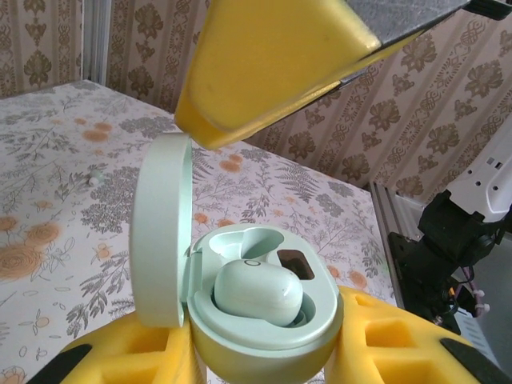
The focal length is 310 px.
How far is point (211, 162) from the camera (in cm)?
58.6
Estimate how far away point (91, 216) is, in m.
0.380
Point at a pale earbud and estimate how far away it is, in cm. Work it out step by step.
Pixel: (257, 290)
Edge pixels: (215, 280), (301, 301)
Apparent span = √((301 − 215)² + (301 − 280)²) = 89 px
Physical span ≈ 1.8 cm
Distance from the camera = focal length × physical span / apparent span = 310 × 1.8 / 89 = 6.3 cm
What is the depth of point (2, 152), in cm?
42.0
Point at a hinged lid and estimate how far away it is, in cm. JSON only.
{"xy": [161, 228], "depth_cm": 5.5}
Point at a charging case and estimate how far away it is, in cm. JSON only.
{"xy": [248, 351], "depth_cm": 5.9}
